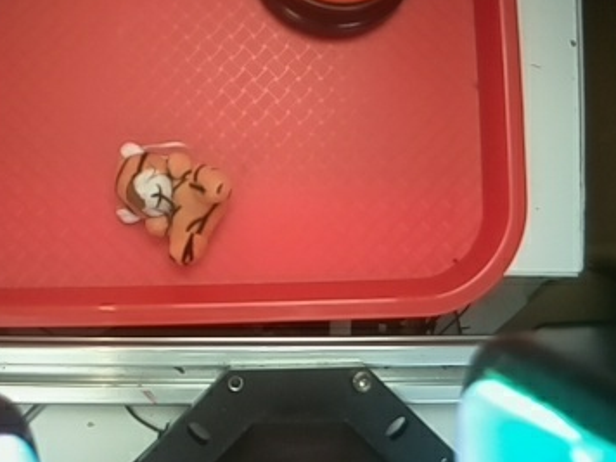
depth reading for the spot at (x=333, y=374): 25.7 centimetres
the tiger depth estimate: 26.2 centimetres
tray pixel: (x=142, y=295)
